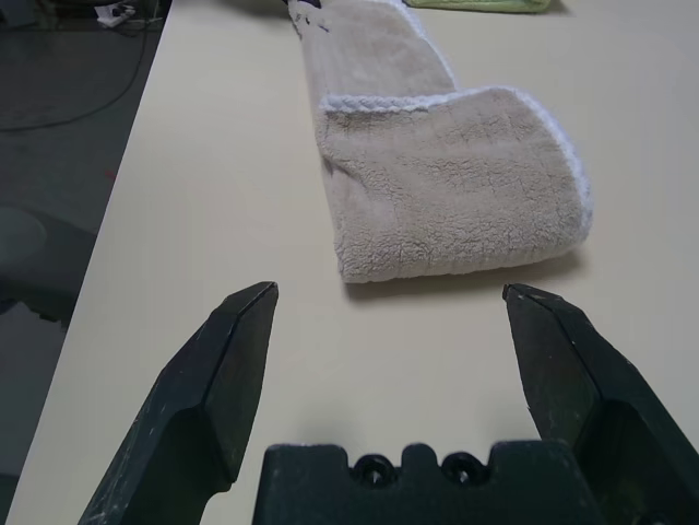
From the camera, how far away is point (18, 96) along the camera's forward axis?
1.75 m

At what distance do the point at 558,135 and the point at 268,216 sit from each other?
0.17m

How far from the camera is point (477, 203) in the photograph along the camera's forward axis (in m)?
0.22

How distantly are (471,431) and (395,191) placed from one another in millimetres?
124

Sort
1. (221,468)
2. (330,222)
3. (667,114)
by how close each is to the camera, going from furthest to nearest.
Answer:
(667,114)
(330,222)
(221,468)

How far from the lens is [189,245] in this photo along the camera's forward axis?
24.0 centimetres

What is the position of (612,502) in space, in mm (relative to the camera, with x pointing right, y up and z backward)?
(48, -43, -76)

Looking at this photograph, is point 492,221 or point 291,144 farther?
point 291,144

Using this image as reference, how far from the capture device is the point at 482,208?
221mm

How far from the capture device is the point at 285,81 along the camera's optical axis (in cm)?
35.9

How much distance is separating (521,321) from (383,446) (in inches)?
3.64

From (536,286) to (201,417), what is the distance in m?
0.20

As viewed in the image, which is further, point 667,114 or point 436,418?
point 667,114

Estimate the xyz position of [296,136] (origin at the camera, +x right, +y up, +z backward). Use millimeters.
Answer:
(-35, 92, -309)

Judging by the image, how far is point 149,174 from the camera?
277 mm

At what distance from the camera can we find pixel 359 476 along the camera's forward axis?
2.41 inches

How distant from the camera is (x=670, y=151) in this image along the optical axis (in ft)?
1.06

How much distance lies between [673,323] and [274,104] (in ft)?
0.97

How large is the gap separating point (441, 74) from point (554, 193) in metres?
0.17

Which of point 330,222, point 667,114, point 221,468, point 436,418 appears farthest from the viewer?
point 667,114

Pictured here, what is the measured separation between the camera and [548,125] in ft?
0.80

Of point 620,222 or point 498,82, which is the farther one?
point 498,82

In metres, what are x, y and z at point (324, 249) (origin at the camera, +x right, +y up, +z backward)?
(-0.012, 0.008, -0.242)
